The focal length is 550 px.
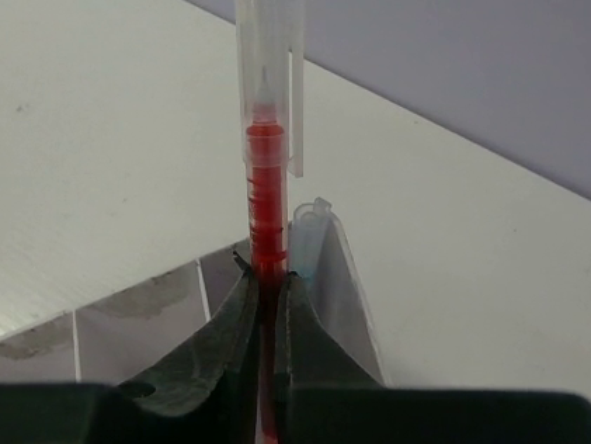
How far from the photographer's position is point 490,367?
302 millimetres

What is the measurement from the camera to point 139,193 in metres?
0.340

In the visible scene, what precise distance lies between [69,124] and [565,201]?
0.328 metres

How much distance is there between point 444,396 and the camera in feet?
0.110

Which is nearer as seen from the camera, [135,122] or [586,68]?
[586,68]

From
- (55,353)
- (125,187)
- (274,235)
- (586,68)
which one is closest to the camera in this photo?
(274,235)

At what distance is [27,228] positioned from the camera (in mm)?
324

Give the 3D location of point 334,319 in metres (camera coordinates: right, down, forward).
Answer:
(0.014, 0.034, 0.191)

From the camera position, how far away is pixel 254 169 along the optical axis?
5.07 inches

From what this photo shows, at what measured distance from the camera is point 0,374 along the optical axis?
0.236 meters

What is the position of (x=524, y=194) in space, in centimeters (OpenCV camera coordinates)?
(14.9, -1.8, 35.8)

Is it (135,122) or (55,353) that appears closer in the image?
(55,353)

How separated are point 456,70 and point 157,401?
1.040 feet

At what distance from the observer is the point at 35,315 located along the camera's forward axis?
11.80 inches

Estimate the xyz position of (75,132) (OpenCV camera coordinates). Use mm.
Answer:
(-144, -58, 359)

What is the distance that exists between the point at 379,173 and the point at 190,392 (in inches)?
11.70

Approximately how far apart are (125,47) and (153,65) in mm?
28

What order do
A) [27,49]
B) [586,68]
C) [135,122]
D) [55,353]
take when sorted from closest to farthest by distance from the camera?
1. [55,353]
2. [586,68]
3. [135,122]
4. [27,49]

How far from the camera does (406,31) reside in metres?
0.337

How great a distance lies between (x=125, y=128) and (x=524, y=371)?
0.933ft

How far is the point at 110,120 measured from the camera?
365 mm

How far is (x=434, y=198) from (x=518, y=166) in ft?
0.218

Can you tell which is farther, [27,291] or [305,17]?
[305,17]
